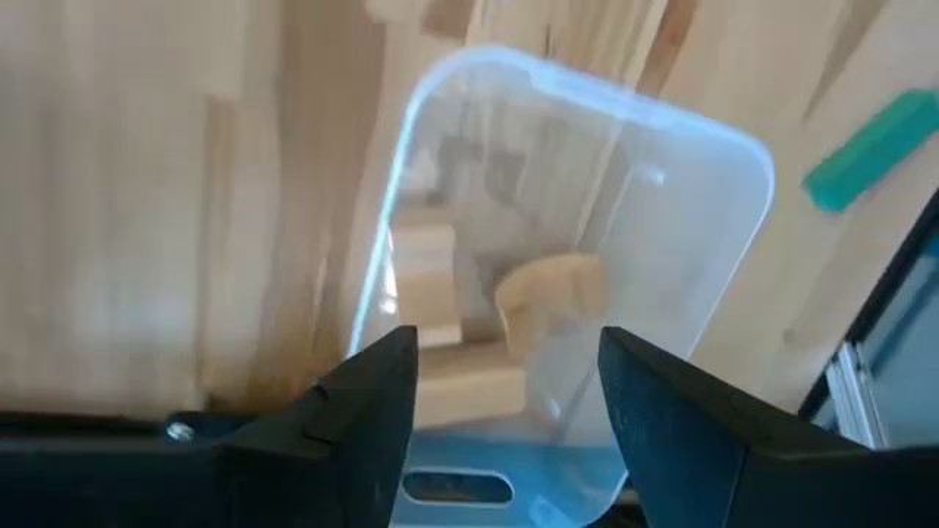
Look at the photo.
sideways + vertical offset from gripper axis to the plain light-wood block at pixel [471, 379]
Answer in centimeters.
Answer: left by 1.1 and down by 8.2
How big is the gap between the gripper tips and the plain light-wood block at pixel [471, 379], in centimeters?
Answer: 14.2
